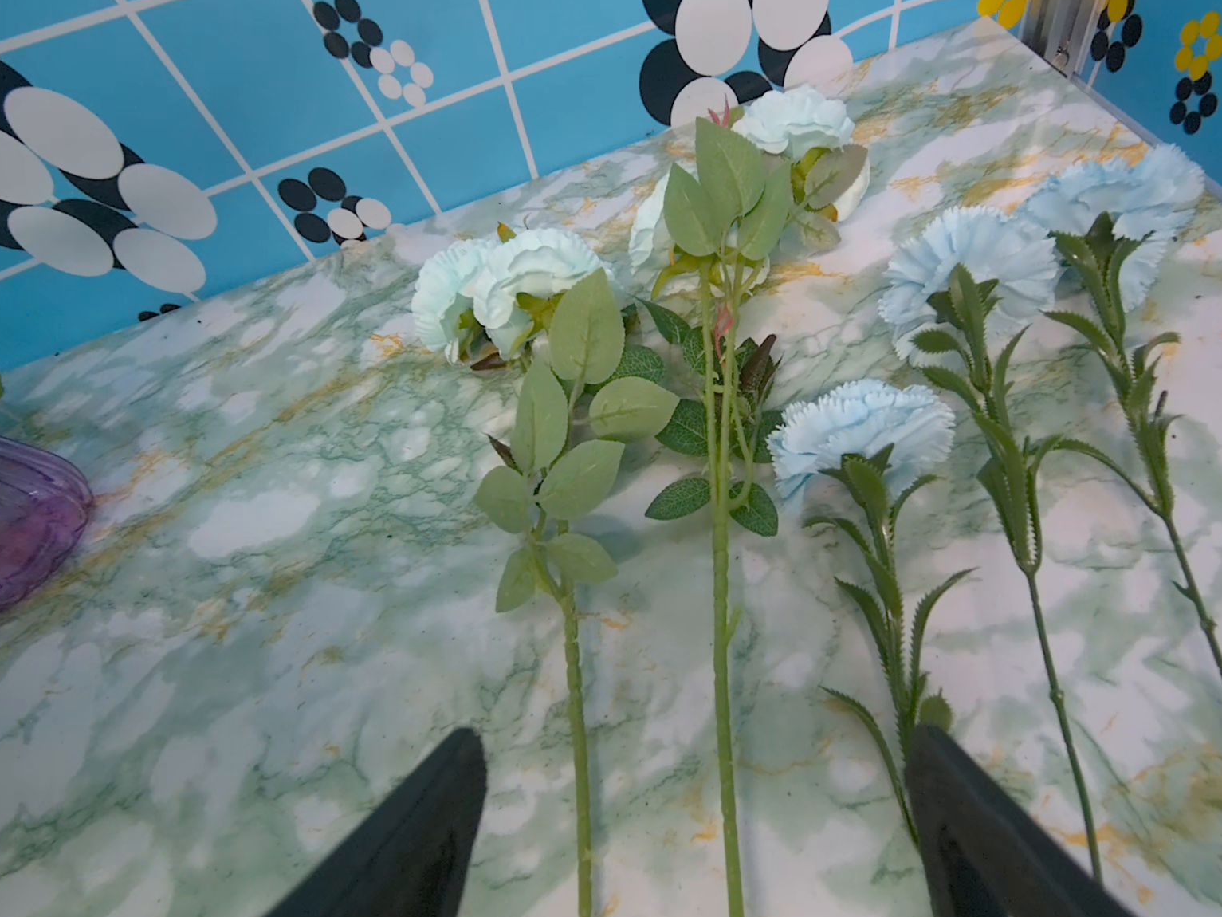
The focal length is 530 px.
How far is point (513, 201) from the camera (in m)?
0.434
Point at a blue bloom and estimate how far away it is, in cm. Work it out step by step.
Position in the image: (871, 415)
Opposite edges: (769, 447), (952, 429)
Size in the image = √((952 - 769)² + (447 - 429)²) = 184 px
True size ≈ 6.9 cm
Depth = focal length · true size / size in the image = 530 · 6.9 / 184 = 19.9 cm
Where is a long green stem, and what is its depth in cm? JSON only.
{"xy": [1058, 697], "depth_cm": 18.5}
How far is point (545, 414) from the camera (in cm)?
25.3
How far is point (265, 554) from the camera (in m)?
0.300
